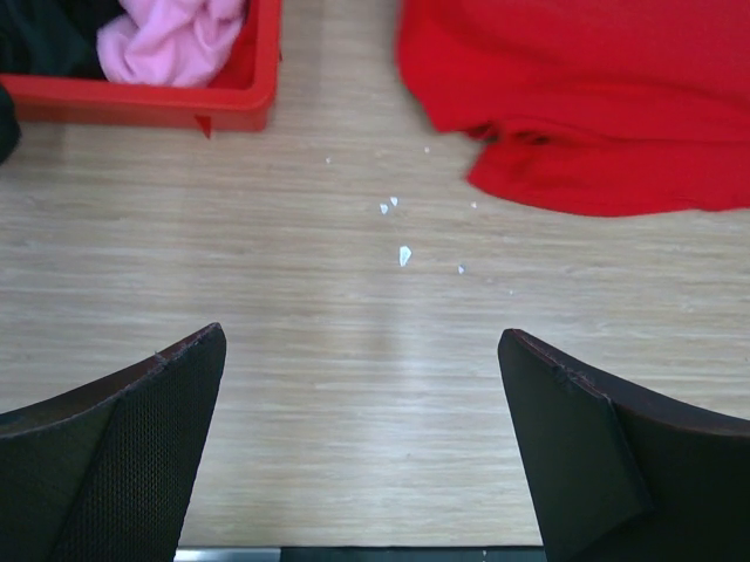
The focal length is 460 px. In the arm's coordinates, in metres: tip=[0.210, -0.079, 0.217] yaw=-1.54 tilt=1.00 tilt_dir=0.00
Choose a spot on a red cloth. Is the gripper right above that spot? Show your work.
Red cloth: pixel (613, 102)
Spot straight below the gripper: (352, 339)
Offset right in the image: about 0.221 m
Offset up in the image: about 0.201 m
Image right, in the arm's axes = (cos(yaw), sin(yaw)) = (cos(-1.54), sin(-1.54)) = (0.031, -1.000)
Image up, in the arm's axes = (-sin(yaw), cos(yaw)) = (1.000, 0.031)
Move = offset right * image right + offset up * image up = 0.221 * (0.031, -1.000) + 0.201 * (1.000, 0.031) = (0.208, -0.215) m
New position = tip + move = (0.210, -0.079) + (0.208, -0.215) = (0.418, -0.294) m
Distance to move = sqrt(0.208^2 + (-0.215)^2) = 0.299 m
Lined up (within 0.02 m)? 0.299 >= 0.02, so no
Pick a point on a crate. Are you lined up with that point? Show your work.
Crate: pixel (61, 100)
Spot straight below the gripper: (352, 339)
Offset right in the image: about -0.186 m
Offset up in the image: about 0.150 m
Image right, in the arm's axes = (cos(yaw), sin(yaw)) = (cos(-1.54), sin(-1.54)) = (0.031, -1.000)
Image up, in the arm's axes = (-sin(yaw), cos(yaw)) = (1.000, 0.031)
Move = offset right * image right + offset up * image up = -0.186 * (0.031, -1.000) + 0.150 * (1.000, 0.031) = (0.144, 0.191) m
New position = tip + move = (0.210, -0.079) + (0.144, 0.191) = (0.354, 0.112) m
Distance to move = sqrt(0.144^2 + 0.191^2) = 0.239 m
Lined up (within 0.02 m)? 0.239 >= 0.02, so no
